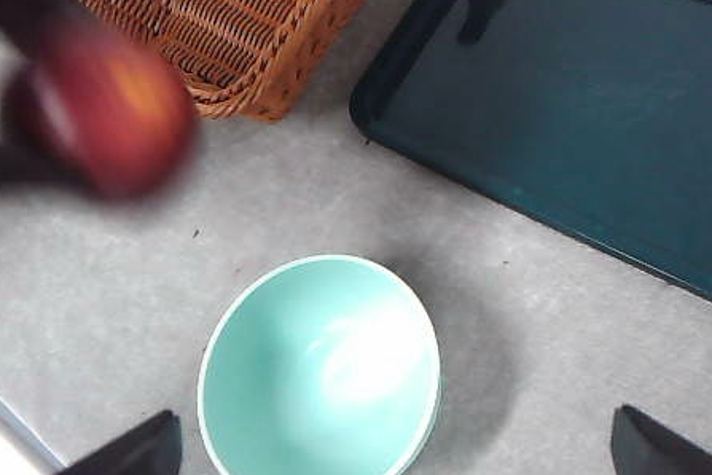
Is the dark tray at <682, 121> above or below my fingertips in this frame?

above

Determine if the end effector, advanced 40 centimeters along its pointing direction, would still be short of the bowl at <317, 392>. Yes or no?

no

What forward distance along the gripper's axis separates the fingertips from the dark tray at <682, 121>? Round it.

27 centimeters

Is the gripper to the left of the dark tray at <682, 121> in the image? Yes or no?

yes

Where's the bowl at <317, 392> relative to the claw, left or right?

left

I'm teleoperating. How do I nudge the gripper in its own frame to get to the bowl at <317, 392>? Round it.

4 centimeters to the left / 13 centimeters down / 23 centimeters forward

